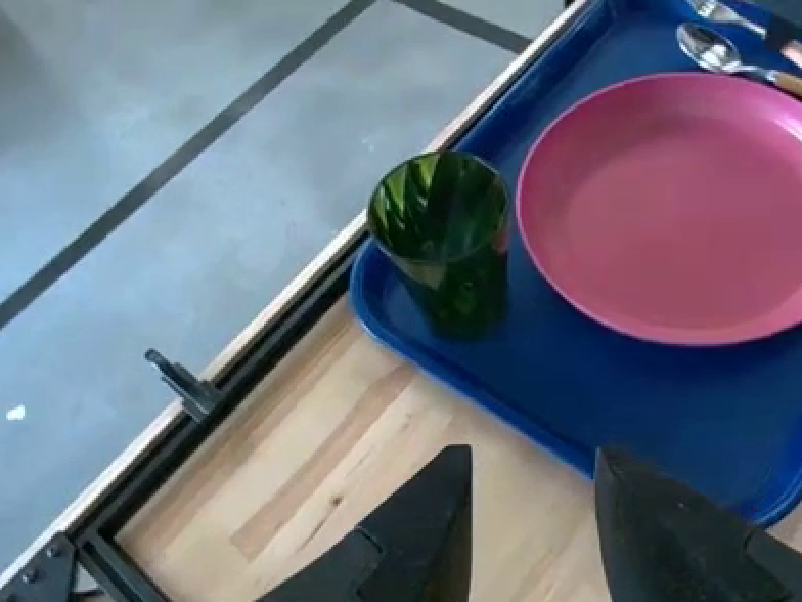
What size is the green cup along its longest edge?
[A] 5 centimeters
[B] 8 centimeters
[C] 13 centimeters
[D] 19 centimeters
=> [C]
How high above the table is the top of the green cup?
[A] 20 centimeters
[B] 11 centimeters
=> [B]
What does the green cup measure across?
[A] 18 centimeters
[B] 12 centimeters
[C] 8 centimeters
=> [C]
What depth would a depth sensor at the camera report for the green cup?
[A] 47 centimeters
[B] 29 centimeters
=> [A]
